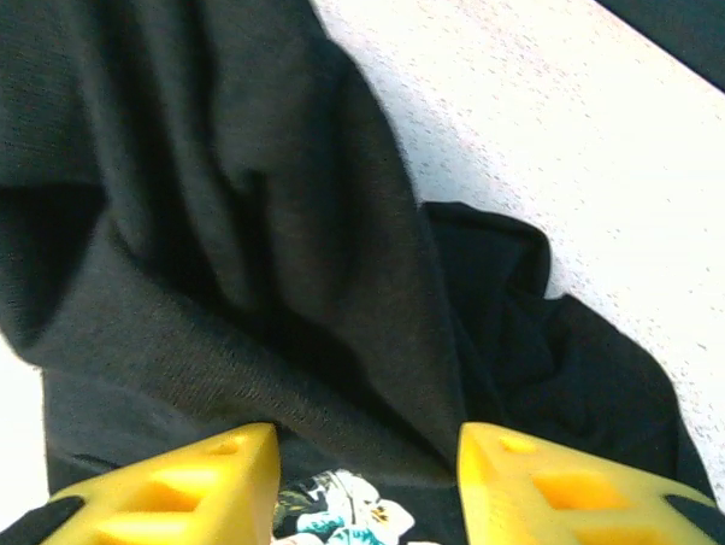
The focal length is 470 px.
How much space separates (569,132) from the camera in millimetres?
444

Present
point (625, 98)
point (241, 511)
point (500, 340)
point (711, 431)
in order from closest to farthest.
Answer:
point (241, 511) → point (500, 340) → point (711, 431) → point (625, 98)

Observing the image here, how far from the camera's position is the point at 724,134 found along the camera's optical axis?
469 mm

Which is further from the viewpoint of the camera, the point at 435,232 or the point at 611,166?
the point at 611,166

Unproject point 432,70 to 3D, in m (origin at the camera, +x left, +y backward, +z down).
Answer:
(-0.069, -0.462, -0.199)

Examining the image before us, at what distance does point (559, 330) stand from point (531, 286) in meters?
0.035

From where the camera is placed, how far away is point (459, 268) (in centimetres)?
30.5

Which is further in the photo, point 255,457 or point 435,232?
point 435,232

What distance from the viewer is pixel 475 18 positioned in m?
0.511

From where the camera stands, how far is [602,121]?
457 mm

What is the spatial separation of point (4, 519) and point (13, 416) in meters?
0.054

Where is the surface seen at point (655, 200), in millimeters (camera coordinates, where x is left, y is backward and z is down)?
(-260, -415, -64)

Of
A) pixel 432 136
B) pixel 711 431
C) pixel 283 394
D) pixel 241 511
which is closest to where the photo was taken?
pixel 241 511

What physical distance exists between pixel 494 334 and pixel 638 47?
44.2 cm

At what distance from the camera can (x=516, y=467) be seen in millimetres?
70

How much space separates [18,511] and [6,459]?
3.0 cm

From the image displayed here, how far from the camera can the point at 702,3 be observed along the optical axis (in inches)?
18.95

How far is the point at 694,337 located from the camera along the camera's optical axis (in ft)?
1.163

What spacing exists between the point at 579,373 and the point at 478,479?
0.817ft

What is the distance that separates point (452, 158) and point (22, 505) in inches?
14.95

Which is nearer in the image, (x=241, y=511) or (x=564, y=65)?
(x=241, y=511)

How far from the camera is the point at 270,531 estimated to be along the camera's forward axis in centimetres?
8.6

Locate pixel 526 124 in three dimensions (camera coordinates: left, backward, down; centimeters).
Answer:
(-15.5, -44.2, -13.9)
